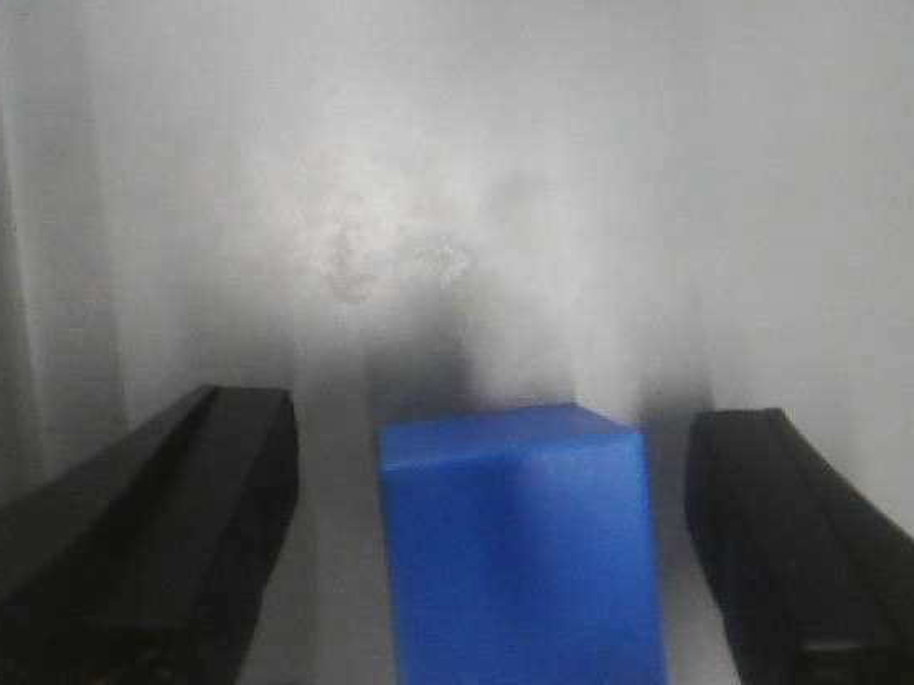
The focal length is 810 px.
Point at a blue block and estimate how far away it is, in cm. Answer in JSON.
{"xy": [525, 591], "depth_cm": 10.8}
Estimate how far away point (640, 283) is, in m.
0.152
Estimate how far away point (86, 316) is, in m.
0.139
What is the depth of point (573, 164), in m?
0.153
